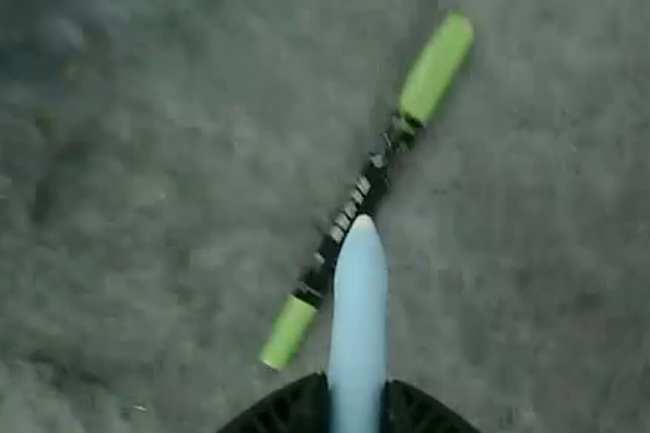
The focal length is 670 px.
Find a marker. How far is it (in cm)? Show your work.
Location: (428, 79)
Endpoints: (265, 364), (464, 17)
Size in the image = √((464 − 265)² + (364 − 17)²) = 400 px
Real size ≈ 14.1 cm
Distance from the camera = focal length × real size ÷ size in the image = 670 × 14.1 ÷ 400 = 23.6 cm
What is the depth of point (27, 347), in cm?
21.8
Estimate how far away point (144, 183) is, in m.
0.22
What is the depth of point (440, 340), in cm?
24.4
